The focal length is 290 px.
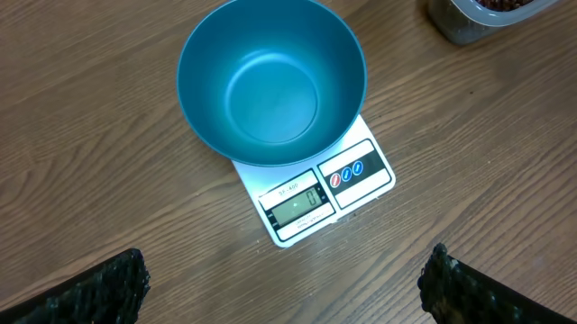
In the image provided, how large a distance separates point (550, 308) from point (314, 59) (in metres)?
0.372

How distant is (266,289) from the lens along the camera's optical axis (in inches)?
12.39

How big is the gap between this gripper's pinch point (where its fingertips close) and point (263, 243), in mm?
238

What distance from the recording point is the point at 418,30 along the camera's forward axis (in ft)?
1.255

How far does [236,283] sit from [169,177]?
14.2 cm

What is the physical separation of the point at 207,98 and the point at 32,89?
24.7cm

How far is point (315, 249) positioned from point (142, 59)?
0.319m

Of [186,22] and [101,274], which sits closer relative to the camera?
[101,274]

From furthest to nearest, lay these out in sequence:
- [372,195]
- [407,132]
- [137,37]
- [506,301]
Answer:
[137,37]
[407,132]
[372,195]
[506,301]

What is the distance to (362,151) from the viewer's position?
32.7 cm

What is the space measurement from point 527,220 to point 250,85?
1.153ft

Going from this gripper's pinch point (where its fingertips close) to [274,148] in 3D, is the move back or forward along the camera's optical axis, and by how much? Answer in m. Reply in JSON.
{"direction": "forward", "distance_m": 0.216}

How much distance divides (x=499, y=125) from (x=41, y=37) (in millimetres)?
594

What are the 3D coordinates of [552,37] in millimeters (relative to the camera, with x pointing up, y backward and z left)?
(165, -381, -344)

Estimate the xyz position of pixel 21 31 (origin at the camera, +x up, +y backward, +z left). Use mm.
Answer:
(173, -381, 352)

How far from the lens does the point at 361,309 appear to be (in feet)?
1.020

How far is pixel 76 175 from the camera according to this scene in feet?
1.117

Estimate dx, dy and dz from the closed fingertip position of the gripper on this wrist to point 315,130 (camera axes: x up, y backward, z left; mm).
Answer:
(67, -213, -29)

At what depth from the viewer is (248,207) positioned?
1.092ft

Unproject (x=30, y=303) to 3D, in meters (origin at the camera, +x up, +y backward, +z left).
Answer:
(-0.029, -0.060, 0.054)

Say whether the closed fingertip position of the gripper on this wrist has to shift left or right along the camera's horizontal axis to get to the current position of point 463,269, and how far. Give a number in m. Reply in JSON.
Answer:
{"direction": "right", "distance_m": 0.048}

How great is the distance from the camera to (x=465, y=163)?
345mm

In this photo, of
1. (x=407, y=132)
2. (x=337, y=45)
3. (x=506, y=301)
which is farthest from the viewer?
(x=407, y=132)

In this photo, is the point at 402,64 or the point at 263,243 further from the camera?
the point at 402,64

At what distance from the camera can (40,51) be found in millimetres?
375

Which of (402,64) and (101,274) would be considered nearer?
(101,274)

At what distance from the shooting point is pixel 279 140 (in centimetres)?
31.5
